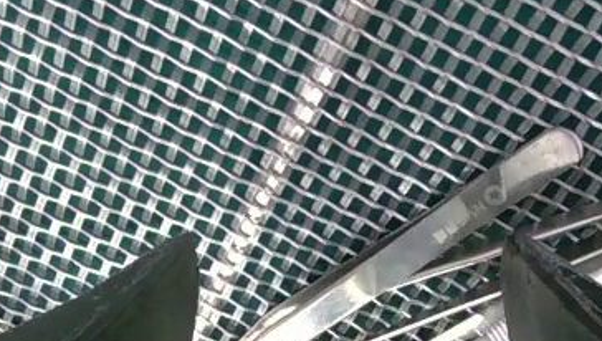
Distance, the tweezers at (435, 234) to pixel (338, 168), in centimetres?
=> 2.7 cm
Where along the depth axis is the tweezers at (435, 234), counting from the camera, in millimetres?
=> It's about 162 mm away.
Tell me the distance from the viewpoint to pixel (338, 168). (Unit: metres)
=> Around 0.162 m.
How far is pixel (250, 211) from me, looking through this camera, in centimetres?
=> Looks like 17.2 cm.
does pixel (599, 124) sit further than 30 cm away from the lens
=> no
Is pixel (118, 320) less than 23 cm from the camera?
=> yes
